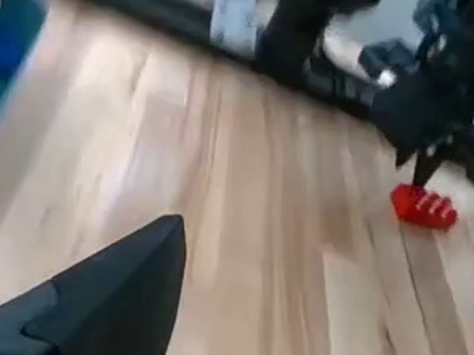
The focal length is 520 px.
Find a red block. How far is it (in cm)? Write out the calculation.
Position in the image: (423, 208)
Edge pixels: (391, 199), (457, 215)
Apparent size = √((457 - 391)² + (215 - 199)²) = 68 px
True size ≈ 7.0 cm
Depth = focal length × true size / apparent size = 520 × 7.0 / 68 = 53.5 cm
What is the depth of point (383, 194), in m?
0.516
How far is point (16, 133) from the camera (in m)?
0.349
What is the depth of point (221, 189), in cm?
40.9
